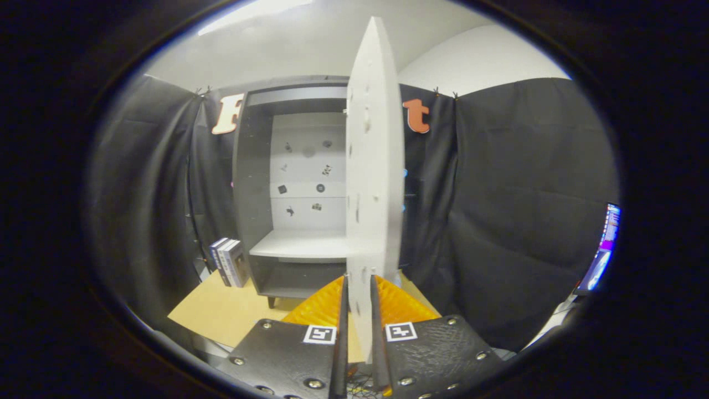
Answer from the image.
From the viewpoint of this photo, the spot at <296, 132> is 71.7cm away.
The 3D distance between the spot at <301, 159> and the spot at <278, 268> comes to 56.6cm.
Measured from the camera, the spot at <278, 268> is 72.1cm away.
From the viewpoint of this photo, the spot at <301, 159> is 74.5cm away.
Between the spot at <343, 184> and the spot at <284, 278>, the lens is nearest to the spot at <284, 278>.
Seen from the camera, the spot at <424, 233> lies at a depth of 109.5cm.
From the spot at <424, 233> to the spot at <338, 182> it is 67.4cm.
